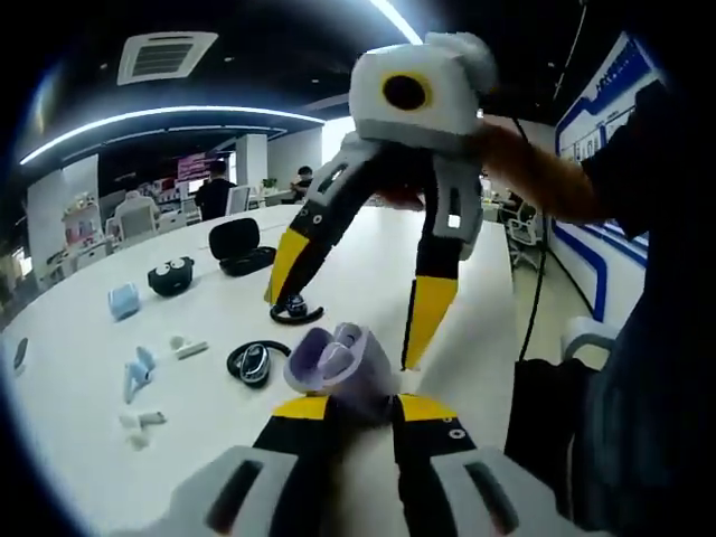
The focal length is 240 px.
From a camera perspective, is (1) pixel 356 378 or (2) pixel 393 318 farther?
(2) pixel 393 318

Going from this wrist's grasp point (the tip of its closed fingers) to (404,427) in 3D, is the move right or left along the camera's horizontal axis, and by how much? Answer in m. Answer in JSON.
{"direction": "right", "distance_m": 0.018}

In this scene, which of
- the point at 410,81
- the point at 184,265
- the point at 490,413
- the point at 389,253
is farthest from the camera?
the point at 389,253

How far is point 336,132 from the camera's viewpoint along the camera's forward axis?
4.81m

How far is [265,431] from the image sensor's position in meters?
0.07

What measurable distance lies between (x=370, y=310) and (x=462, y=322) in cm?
8.4

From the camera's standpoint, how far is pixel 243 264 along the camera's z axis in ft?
0.97

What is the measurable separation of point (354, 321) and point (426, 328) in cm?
9.7

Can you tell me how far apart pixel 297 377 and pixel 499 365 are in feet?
0.44

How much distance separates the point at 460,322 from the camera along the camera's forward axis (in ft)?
0.63

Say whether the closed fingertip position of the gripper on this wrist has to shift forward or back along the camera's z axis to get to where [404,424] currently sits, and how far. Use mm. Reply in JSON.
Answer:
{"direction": "back", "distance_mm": 48}

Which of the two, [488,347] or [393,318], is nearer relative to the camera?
[488,347]

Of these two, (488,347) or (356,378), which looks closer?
(356,378)

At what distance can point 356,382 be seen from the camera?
0.10 metres

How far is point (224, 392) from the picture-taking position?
0.12m

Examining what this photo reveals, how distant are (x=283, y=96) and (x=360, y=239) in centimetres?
442.8

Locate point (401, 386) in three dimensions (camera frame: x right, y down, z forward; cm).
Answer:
(2.3, 6.4, 13.3)

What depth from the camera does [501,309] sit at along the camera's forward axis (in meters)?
0.21

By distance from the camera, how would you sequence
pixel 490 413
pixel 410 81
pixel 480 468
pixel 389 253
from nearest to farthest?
pixel 480 468 < pixel 410 81 < pixel 490 413 < pixel 389 253

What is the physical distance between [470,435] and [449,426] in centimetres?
4.4

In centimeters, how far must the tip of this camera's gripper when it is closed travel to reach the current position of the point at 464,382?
6.9

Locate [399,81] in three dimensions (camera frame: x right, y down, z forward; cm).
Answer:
(1.9, -10.2, 8.7)

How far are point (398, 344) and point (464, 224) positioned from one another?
0.324ft

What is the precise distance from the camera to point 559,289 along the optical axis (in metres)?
1.81

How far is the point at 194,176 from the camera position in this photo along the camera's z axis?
2.25 metres

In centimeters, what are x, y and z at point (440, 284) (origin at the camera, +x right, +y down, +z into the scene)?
(3.8, 0.1, 11.1)

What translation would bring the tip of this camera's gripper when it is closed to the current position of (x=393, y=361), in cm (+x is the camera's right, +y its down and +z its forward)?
(2.3, 0.4, 2.9)
